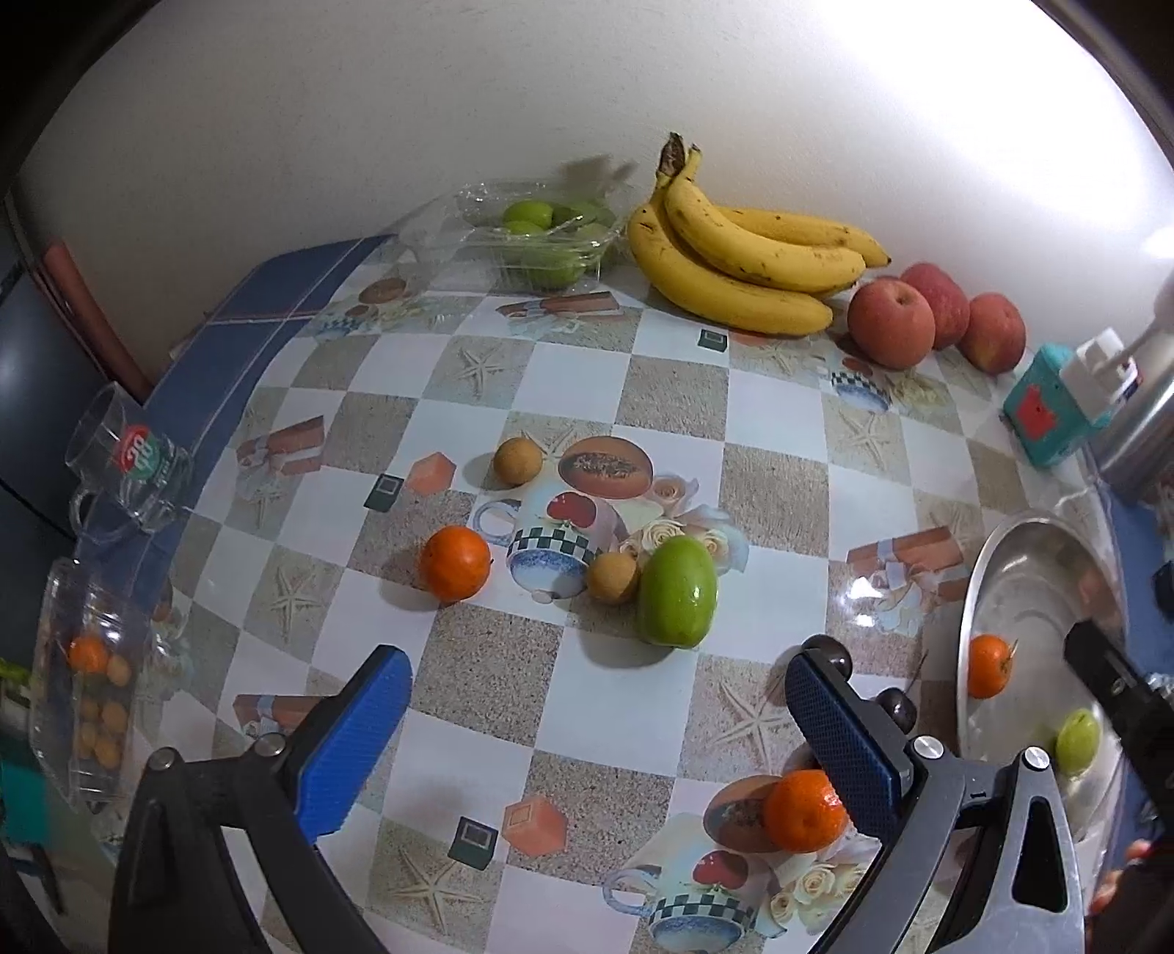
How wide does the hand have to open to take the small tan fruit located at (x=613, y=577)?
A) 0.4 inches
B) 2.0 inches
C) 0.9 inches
C
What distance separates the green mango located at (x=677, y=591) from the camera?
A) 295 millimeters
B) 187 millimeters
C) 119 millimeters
B
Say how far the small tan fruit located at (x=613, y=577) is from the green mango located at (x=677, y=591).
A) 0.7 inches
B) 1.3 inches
B
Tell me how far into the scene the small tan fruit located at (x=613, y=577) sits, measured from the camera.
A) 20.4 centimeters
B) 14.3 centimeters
A
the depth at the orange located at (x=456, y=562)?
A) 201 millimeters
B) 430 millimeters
A
